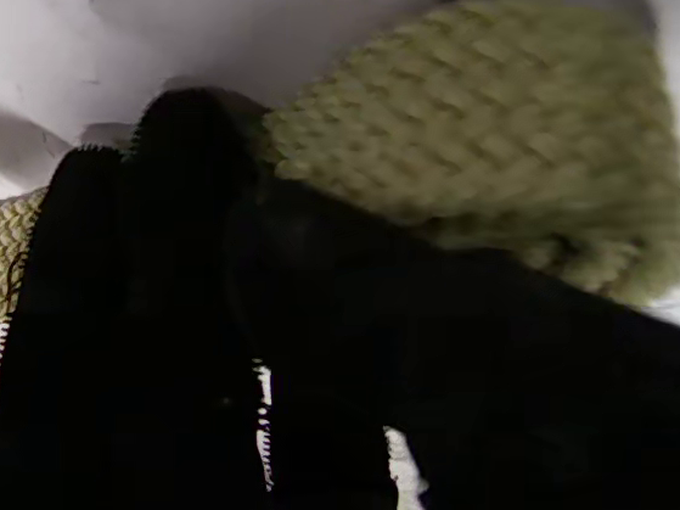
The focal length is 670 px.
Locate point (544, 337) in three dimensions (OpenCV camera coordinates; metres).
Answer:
(0.018, 0.007, 0.068)

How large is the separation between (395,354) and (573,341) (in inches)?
0.61

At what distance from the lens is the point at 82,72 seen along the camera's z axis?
109 mm

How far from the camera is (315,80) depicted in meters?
0.112

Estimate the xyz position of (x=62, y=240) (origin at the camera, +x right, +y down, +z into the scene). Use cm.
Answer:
(-3.9, -0.2, 8.8)

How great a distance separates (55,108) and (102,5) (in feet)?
0.101

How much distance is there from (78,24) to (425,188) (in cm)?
6.0

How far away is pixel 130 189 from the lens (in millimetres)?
95

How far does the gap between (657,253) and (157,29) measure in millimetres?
78

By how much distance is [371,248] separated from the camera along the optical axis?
0.076 m

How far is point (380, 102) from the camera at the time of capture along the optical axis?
0.100m

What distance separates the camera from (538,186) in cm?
9.5

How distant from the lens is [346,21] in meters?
0.103

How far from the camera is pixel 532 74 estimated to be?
0.095m

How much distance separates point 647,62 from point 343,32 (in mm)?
40

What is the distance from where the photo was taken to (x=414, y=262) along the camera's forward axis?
0.075 meters

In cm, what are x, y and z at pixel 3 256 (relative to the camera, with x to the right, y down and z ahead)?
(-7.7, 0.1, 14.1)

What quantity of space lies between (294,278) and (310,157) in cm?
3.3
